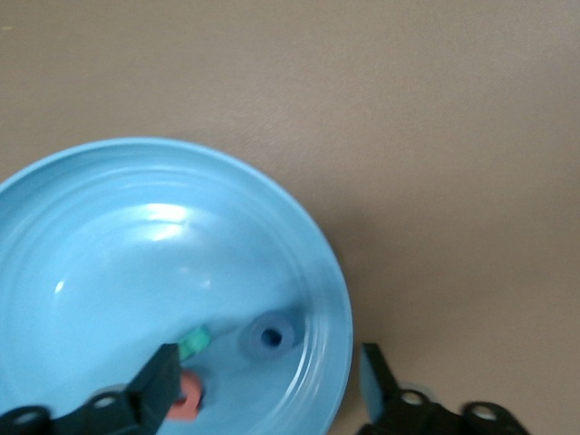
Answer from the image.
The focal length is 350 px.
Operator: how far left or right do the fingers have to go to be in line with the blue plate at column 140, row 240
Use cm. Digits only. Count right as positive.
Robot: -7.0
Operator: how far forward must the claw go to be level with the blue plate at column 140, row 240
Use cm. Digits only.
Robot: 2.3
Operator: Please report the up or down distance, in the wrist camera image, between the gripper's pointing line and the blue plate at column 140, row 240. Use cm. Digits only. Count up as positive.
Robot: +5.0
